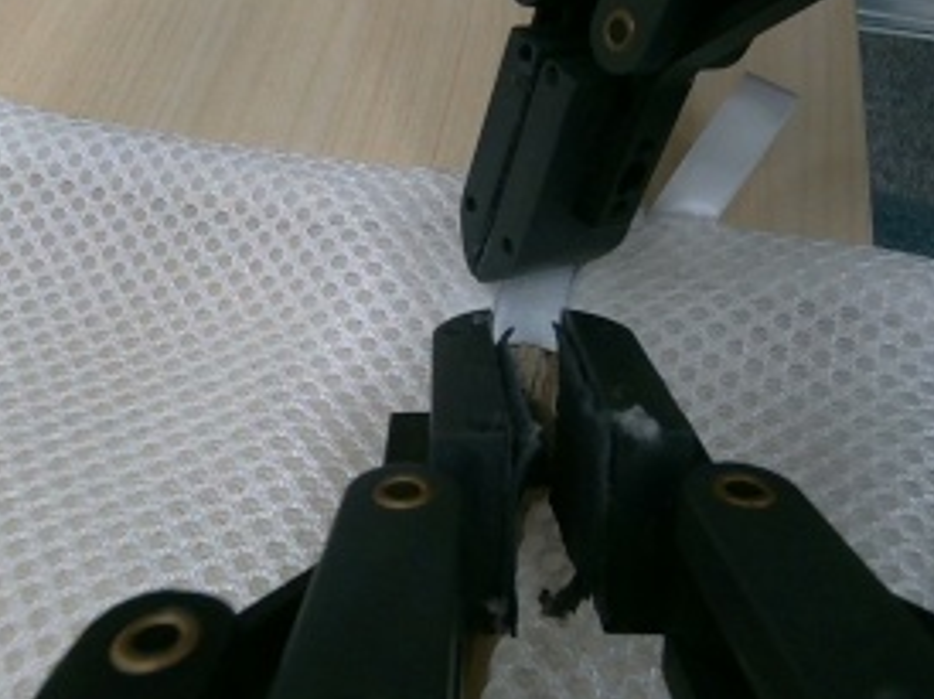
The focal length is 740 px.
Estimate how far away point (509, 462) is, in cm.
7.5
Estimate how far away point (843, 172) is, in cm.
14.8
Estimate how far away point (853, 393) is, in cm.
11.0
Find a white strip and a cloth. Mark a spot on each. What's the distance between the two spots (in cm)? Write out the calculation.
White strip: at (710, 175), depth ~ 12.8 cm
Cloth: at (93, 318), depth ~ 13.0 cm
Gap in the image plane ~ 11.1 cm
Depth gap = 13.0 - 12.8 = 0.2 cm
Straight-line distance = sqrt(gap in the image plane**2 + depth gap**2) = sqrt(11.1**2 + 0.2**2) = 11.1 cm
